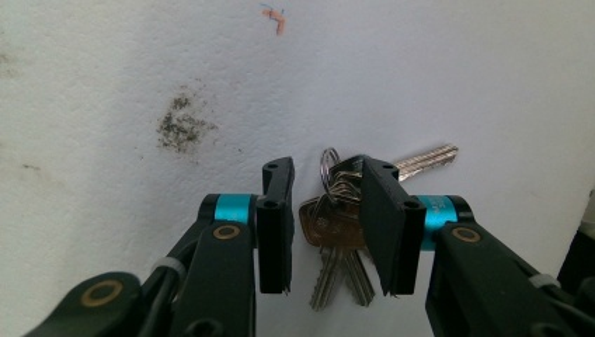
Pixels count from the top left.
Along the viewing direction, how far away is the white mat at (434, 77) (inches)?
4.8 in
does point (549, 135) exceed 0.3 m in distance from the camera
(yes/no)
no
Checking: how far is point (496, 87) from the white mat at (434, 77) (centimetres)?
2.7 cm
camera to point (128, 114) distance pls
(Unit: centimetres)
12.1 cm
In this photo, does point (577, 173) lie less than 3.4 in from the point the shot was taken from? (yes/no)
no
